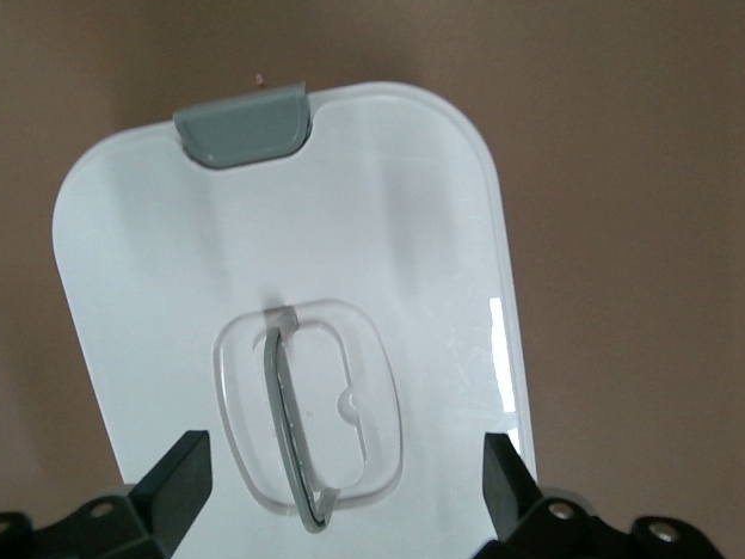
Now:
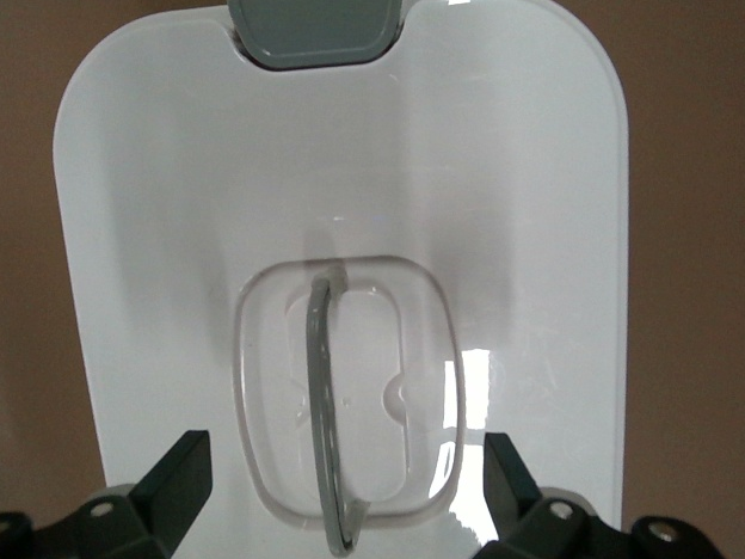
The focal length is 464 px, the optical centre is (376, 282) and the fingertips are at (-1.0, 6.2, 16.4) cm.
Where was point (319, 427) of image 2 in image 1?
[282, 437]
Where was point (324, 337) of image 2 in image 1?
[279, 369]
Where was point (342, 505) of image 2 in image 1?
[311, 493]
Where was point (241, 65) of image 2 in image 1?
[193, 167]
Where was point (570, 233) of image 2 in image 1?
[461, 267]
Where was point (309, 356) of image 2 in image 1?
[270, 384]
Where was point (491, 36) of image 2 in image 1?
[380, 126]
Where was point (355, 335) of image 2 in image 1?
[308, 362]
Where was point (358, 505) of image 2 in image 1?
[330, 492]
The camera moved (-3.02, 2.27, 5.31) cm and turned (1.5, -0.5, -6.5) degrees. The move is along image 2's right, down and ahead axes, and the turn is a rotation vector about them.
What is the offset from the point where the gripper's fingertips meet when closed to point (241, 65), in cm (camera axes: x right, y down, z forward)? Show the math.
Same point in image 1: (193, 167)
Lens distortion: small
With the camera's turn undone = (193, 167) rotated by (-1.5, 0.5, 6.5) degrees = (212, 161)
Disparity in y = 161 - 65 = 96 px
Pixels from centre = 161 - 282 = -121 px
Depth = (focal length × move down - pixels from centre × move ahead) / disparity = (464 × 2.27 - (-121) × 5.31) / 96 = (1053.28 - (-642.51)) / 96 = 1695.79 / 96 = 17.7 cm
Right of the camera = (x - centre x) × depth / focal length = (241 - 376) × 17.7 / 464 = -5.1 cm
Down from the camera = (y - centre y) × depth / focal length = (65 - 282) × 17.7 / 464 = -8.3 cm
Offset = (right, down, depth) - fingertips = (-5.1, -8.3, 17.7) - (-1.0, 6.2, 16.4) = (-4.1, -14.5, 1.3) cm
Between the fingers? no
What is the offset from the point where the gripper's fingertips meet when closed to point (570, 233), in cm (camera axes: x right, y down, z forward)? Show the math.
Same point in image 1: (461, 267)
Lens distortion: small
With the camera's turn undone = (461, 267) rotated by (-1.5, 0.5, 6.5) degrees = (466, 289)
Disparity in x = 466 - 570 = -104 px
Pixels from centre = 466 - 376 = 90 px
Depth = (focal length × move right - pixels from centre × move ahead) / disparity = (464 × (-3.02) - 90 × 5.31) / (-104) = (-1401.28 - 477.9) / (-104) = -1879.18 / (-104) = 18.1 cm
Right of the camera = (x - centre x) × depth / focal length = (570 - 376) × 18.1 / 464 = 7.6 cm
Down from the camera = (y - centre y) × depth / focal length = (233 - 282) × 18.1 / 464 = -1.9 cm
Offset = (right, down, depth) - fingertips = (7.6, -1.9, 18.1) - (-1.0, 6.2, 16.4) = (8.6, -8.1, 1.7) cm
Between the fingers? no
